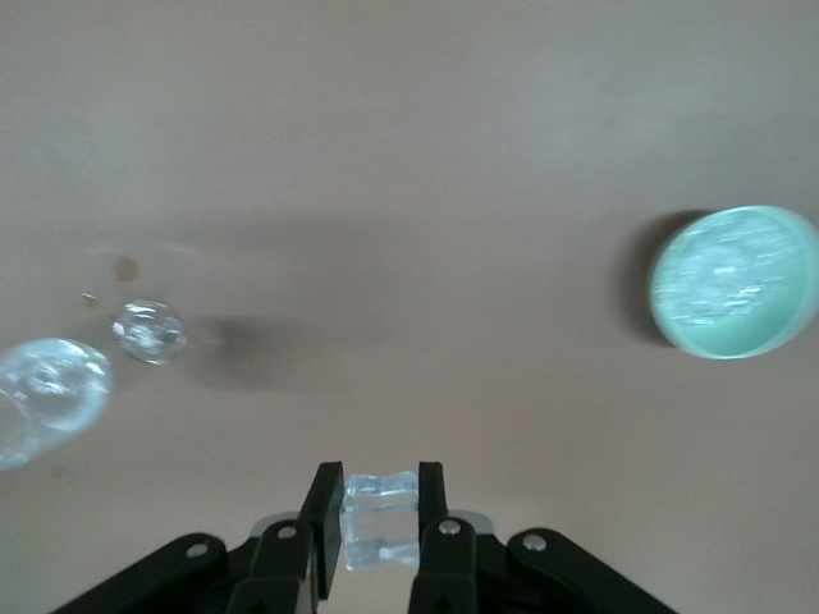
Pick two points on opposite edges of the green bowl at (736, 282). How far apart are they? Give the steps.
Real size ≈ 13.2 cm
Edges: (733, 209), (733, 358)
Apparent size = 358 - 209 = 149 px
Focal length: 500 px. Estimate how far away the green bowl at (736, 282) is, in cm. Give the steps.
Distance from the camera = focal length · real size / apparent size = 500 · 13.2 / 149 = 44.3 cm
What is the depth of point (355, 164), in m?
0.455
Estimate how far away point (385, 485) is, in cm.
14.7
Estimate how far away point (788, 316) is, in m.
0.433
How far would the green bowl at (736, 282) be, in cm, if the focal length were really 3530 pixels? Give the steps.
Distance from the camera = focal length · real size / apparent size = 3530 · 13.2 / 149 = 312.7 cm
